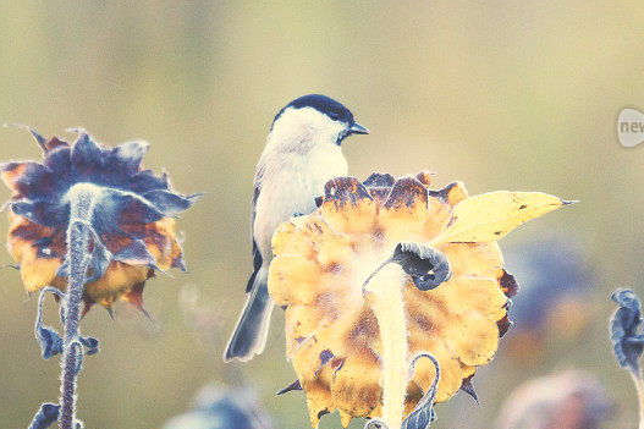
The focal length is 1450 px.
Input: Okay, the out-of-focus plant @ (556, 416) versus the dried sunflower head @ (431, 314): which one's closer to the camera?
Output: The dried sunflower head.
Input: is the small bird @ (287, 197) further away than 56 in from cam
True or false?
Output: False.
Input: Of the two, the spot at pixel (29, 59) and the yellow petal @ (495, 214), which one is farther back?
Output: The spot at pixel (29, 59).
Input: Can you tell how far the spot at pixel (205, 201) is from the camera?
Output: 134 cm.
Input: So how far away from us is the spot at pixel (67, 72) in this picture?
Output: 135 cm.
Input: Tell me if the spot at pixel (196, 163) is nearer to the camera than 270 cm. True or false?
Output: True.
